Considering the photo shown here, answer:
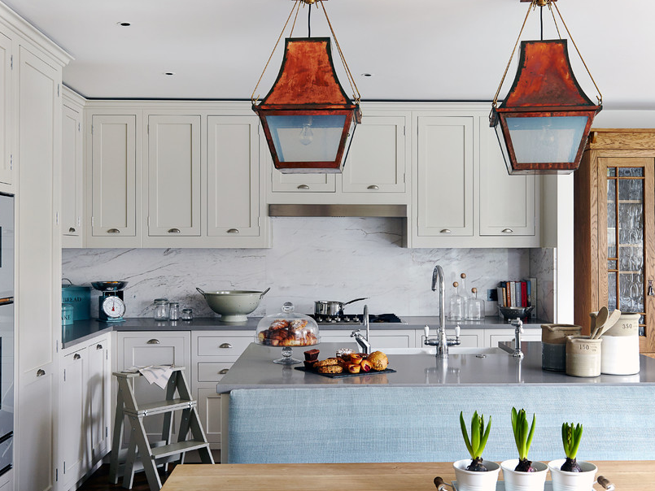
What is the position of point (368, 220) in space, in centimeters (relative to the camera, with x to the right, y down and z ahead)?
(32, -19, 522)

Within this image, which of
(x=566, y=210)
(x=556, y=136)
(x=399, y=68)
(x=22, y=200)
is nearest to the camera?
(x=556, y=136)

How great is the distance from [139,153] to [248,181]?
79cm

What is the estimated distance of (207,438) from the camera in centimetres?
468

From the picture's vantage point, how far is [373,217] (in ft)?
16.7

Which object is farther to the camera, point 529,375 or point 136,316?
point 136,316

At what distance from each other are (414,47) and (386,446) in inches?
81.1

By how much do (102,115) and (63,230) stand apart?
88cm

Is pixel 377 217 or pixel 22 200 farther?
pixel 377 217

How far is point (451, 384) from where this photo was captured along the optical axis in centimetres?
264

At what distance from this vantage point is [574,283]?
5.14 m

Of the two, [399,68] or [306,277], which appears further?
[306,277]

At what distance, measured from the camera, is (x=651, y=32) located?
326cm

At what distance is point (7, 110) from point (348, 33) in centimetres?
161

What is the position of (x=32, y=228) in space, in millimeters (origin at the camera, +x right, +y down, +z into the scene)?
(-1421, -84, 3275)

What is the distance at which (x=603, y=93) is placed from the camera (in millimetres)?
4497

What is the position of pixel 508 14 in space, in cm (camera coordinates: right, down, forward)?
(81, -104, 303)

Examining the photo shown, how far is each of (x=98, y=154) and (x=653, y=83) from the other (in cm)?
368

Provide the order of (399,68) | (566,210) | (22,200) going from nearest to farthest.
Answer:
1. (22,200)
2. (399,68)
3. (566,210)

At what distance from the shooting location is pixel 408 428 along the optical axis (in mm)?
2558

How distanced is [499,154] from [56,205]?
9.82 ft

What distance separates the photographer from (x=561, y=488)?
1.56 m

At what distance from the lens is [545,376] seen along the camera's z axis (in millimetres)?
2786
